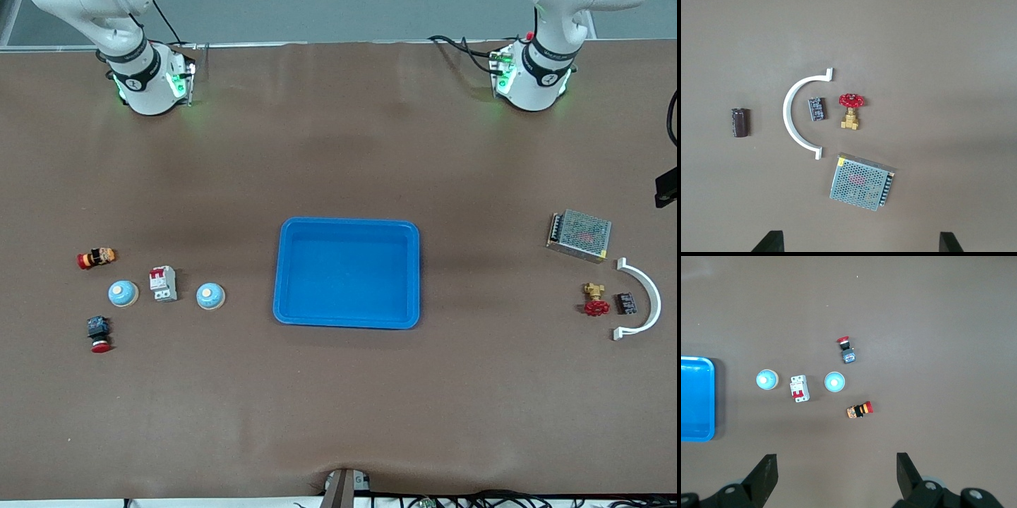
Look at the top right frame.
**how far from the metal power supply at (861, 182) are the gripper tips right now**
The gap is 415 mm.

